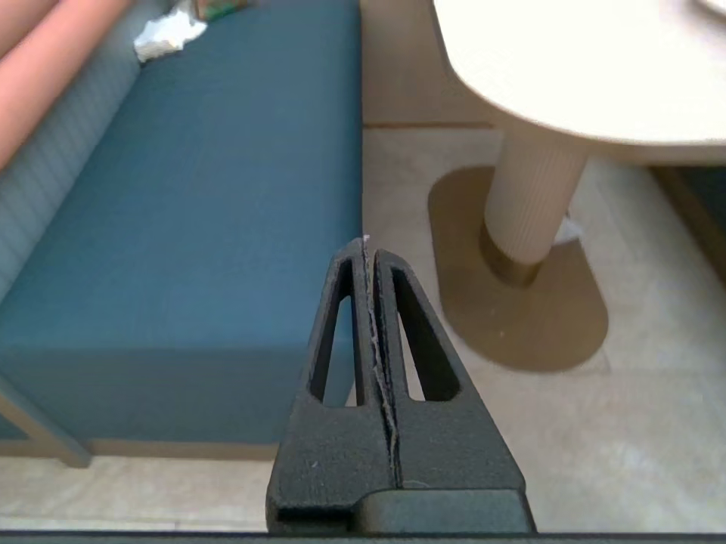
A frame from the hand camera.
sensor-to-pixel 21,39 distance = 588 mm.
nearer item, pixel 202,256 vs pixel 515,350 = Pixel 202,256.
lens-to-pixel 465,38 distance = 530 mm.
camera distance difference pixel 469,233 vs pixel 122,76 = 415 mm.
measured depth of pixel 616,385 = 1115 mm.
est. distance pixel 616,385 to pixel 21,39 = 1236 mm.
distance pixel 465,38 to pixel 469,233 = 930 mm.
